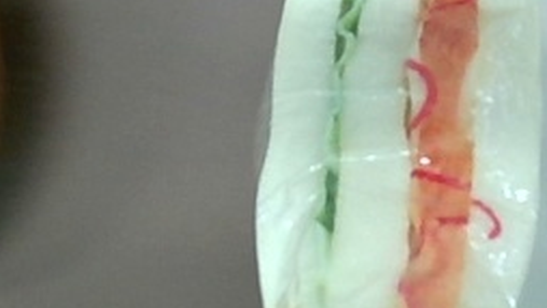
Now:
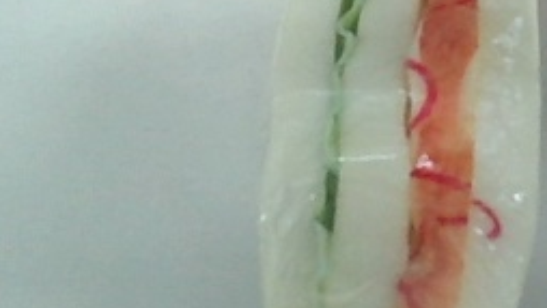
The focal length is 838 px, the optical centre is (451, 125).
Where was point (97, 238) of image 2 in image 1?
hidden
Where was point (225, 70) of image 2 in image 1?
out of view
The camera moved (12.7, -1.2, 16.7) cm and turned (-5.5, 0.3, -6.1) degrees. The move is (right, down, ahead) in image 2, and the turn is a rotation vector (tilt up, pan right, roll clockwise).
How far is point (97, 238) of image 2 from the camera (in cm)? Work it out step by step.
Match in image 1: hidden, so can't triangulate
Estimated depth ~ 27.6 cm
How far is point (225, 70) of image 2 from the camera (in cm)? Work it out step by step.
Match in image 1: out of view, so can't triangulate
Estimated depth ~ 25.2 cm
